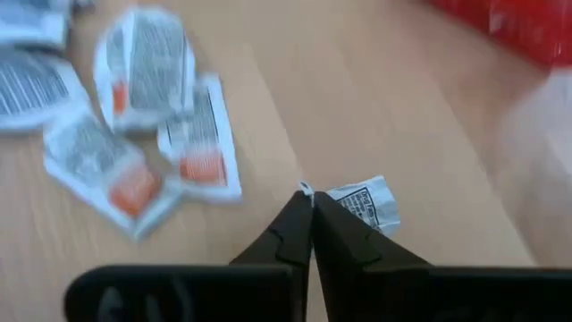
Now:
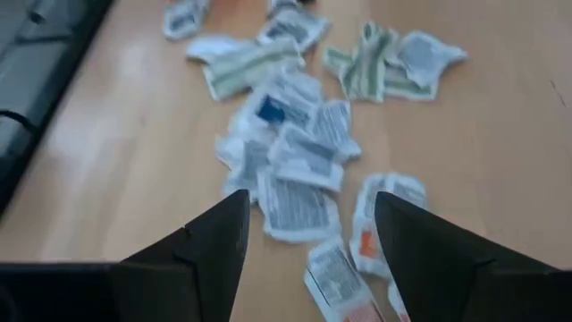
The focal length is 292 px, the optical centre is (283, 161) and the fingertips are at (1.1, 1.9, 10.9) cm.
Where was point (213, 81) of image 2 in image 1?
out of view
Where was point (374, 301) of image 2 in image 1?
[146, 160]
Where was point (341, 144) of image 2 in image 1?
out of view
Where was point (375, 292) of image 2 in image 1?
[144, 150]
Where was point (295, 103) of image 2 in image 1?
out of view
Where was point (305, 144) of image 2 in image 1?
out of view
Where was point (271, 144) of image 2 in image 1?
out of view
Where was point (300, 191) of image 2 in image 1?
[9, 60]
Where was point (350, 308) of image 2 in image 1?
[117, 175]
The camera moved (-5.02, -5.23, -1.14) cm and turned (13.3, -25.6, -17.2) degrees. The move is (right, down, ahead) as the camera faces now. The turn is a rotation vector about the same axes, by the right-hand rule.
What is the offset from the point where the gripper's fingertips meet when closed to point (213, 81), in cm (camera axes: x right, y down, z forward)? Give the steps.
In image 1: out of view, so can't triangulate
Depth ~ 24.4 cm
Right of the camera = (x - centre x) * depth / focal length = (213 - 283) * 24.4 / 292 = -5.8 cm
Down from the camera = (y - centre y) * depth / focal length = (81 - 161) * 24.4 / 292 = -6.7 cm
From the fingertips = (right, down, depth) - fingertips = (-5.8, -6.7, 24.4) - (1.1, 1.9, 10.9) = (-6.9, -8.6, 13.5) cm
Would the fingertips close on that exact spot? no
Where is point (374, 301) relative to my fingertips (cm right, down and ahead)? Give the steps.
In image 1: (146, 160)
Lens distortion: small
Corrected for the turn = (146, 160) rotated by (-13.3, 25.6, 17.2) degrees = (279, 207)
Shift in x = 279 - 374 = -95 px
Pixels from centre = 279 - 283 = -4 px
Depth = (focal length * move right - pixels from centre * move ahead) / shift = (292 * (-5.02) - (-4) * (-1.14)) / (-95) = (-1465.84 - 4.56) / (-95) = -1470.4 / (-95) = 15.5 cm
Right of the camera = (x - centre x) * depth / focal length = (374 - 283) * 15.5 / 292 = 4.8 cm
Down from the camera = (y - centre y) * depth / focal length = (301 - 161) * 15.5 / 292 = 7.4 cm
From the fingertips = (right, down, depth) - fingertips = (4.8, 7.4, 15.5) - (1.1, 1.9, 10.9) = (3.7, 5.5, 4.6) cm
Would the fingertips close on that exact spot? no
